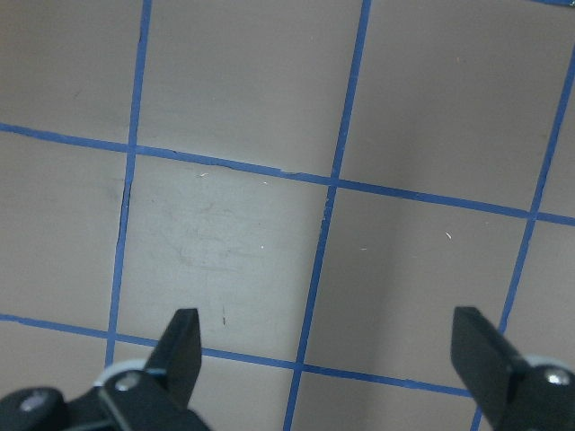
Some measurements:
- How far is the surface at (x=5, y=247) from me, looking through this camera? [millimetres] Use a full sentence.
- The surface at (x=5, y=247) has a depth from the camera of 511 mm.
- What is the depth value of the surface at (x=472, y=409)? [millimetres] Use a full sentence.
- The camera sees the surface at (x=472, y=409) at a depth of 540 mm.
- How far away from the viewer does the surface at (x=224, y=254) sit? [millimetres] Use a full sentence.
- In camera coordinates, the surface at (x=224, y=254) has a depth of 510 mm.
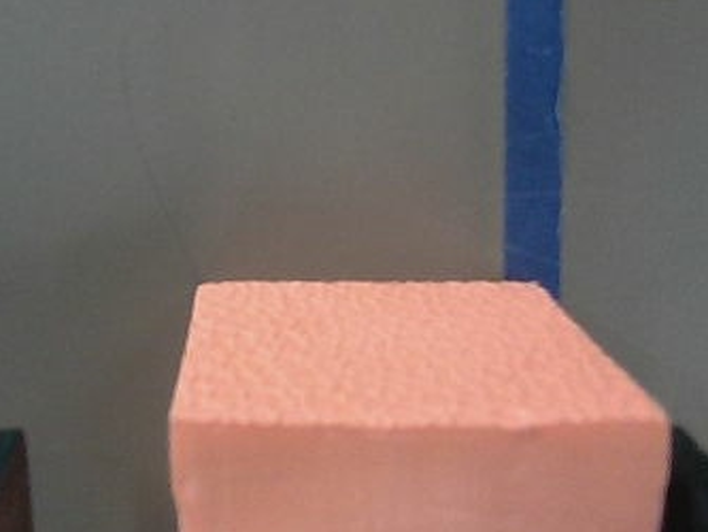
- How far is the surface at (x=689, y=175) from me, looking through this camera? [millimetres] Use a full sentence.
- The surface at (x=689, y=175) has a depth from the camera of 177 mm.
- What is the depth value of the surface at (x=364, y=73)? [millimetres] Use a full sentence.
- The camera sees the surface at (x=364, y=73) at a depth of 167 mm.
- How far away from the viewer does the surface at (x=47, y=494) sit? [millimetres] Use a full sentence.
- In camera coordinates, the surface at (x=47, y=494) has a depth of 181 mm.
